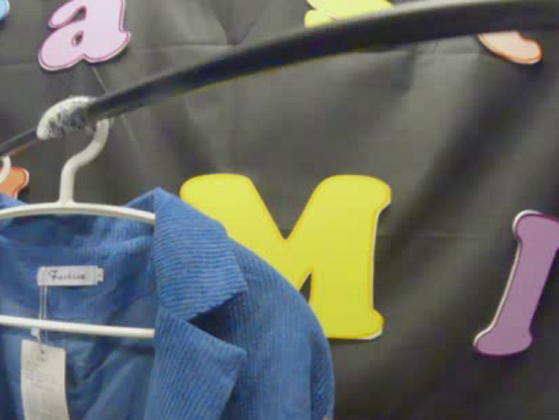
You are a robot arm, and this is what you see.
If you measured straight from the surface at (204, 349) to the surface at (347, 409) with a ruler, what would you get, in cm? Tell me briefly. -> Estimated: 52.7 centimetres.
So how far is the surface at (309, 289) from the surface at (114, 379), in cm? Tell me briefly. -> 42.6 centimetres
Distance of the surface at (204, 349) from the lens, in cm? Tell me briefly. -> That's 23.9 centimetres.
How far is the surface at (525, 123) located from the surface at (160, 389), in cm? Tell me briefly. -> approx 81.5 centimetres
